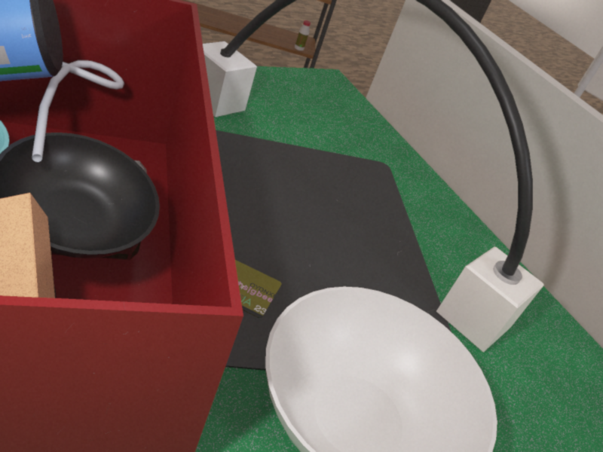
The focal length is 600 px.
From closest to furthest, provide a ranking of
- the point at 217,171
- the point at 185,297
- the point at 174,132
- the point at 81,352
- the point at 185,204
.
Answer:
the point at 81,352 → the point at 217,171 → the point at 185,297 → the point at 185,204 → the point at 174,132

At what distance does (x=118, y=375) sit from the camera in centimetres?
32.7

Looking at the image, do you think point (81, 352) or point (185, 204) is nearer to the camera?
point (81, 352)

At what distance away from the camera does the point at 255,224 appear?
2.103ft

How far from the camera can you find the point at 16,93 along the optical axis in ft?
2.045

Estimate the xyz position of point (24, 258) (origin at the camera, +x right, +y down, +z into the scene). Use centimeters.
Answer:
(-15.9, 1.8, 34.7)

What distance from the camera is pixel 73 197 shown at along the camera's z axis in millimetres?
465

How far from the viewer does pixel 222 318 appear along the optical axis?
1.021ft

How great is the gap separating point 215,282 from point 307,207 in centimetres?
34.1

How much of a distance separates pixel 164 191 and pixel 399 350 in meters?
0.290

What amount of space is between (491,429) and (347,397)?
0.116 meters

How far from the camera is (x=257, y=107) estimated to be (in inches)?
32.85

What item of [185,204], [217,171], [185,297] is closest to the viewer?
[217,171]

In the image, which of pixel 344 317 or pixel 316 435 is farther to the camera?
pixel 344 317

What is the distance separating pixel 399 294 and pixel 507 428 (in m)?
0.161

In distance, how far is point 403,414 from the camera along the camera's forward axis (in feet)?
1.654

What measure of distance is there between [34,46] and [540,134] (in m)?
0.630

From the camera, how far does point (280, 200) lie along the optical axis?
2.252 feet

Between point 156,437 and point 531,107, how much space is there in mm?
658

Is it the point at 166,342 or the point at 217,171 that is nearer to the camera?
the point at 166,342

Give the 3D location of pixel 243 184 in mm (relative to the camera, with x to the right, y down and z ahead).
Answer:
(-66, -47, 687)

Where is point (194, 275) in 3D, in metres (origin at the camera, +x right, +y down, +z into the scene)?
(-0.077, 0.035, 0.433)

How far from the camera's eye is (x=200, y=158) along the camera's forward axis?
0.453 meters
